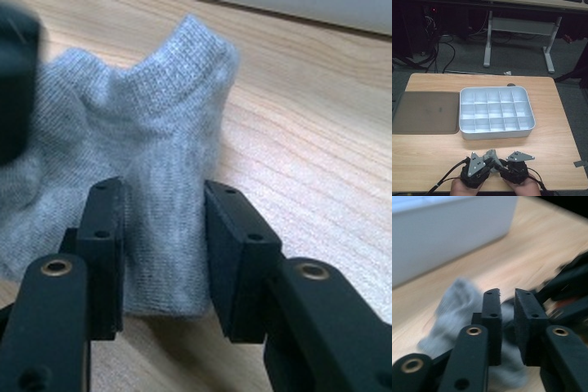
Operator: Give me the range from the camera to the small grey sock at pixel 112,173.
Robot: 10.1 cm
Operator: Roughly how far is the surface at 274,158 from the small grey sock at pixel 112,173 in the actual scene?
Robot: 5.7 cm
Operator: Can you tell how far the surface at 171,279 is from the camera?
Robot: 8.7 cm
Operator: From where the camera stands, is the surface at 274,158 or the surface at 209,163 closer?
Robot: The surface at 209,163
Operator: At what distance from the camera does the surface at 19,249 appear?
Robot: 9.1 cm
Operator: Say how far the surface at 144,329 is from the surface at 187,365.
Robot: 1.5 cm
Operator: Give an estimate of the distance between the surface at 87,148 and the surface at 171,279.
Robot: 4.4 cm
